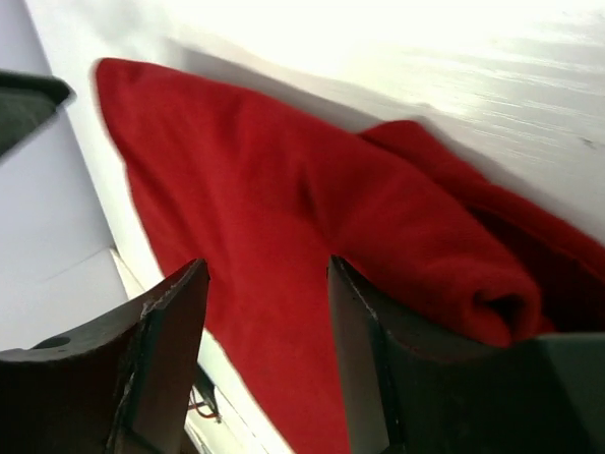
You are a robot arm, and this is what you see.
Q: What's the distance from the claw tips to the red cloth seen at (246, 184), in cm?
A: 4.2 cm, roughly.
